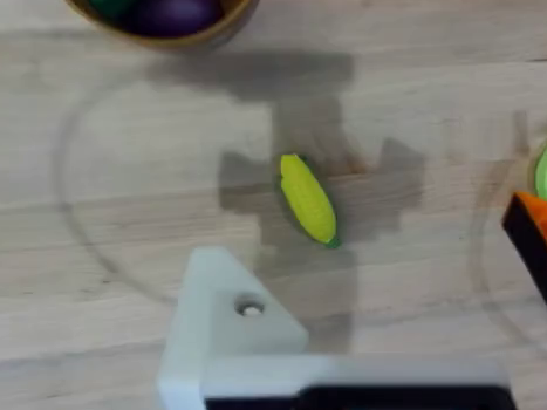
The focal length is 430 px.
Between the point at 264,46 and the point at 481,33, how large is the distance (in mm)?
204

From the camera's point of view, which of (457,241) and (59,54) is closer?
(59,54)

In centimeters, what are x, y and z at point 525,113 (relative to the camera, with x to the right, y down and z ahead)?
(24.4, -8.9, 39.8)

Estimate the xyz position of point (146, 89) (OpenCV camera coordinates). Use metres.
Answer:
(-0.108, -0.099, 0.377)

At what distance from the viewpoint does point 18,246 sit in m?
0.382

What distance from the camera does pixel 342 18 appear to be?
37.8 centimetres

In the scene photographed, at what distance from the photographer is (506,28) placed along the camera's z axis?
0.387 metres

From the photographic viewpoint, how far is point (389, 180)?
1.303 feet

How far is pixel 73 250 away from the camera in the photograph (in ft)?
1.261

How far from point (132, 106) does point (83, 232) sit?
117mm

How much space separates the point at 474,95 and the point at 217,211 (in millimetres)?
265

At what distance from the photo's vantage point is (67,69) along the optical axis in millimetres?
372

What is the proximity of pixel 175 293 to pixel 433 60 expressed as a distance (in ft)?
1.050

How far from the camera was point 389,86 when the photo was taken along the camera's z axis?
0.387 m

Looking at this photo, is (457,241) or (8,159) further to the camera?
(457,241)

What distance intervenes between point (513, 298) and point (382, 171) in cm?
19.1

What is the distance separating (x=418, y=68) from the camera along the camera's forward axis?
0.387 meters

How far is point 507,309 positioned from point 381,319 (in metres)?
0.134

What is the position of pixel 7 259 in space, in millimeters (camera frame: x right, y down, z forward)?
(-226, 47, 382)

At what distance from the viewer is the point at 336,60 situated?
382 millimetres

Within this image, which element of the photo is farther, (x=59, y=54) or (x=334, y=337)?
(x=334, y=337)
